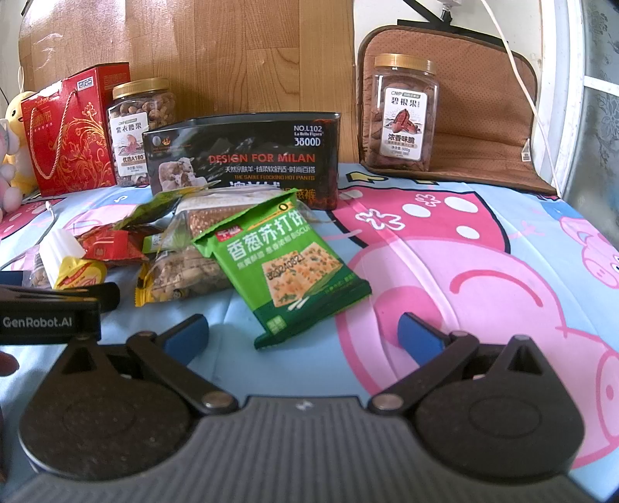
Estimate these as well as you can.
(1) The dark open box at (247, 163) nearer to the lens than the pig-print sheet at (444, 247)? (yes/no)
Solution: No
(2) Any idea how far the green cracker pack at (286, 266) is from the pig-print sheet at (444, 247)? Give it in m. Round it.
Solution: About 0.14 m
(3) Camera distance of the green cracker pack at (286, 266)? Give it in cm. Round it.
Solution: About 14 cm
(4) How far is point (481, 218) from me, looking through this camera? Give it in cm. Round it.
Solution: About 25 cm
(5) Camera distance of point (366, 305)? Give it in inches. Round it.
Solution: About 6 in
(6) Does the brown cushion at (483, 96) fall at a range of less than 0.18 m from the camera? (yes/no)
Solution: No
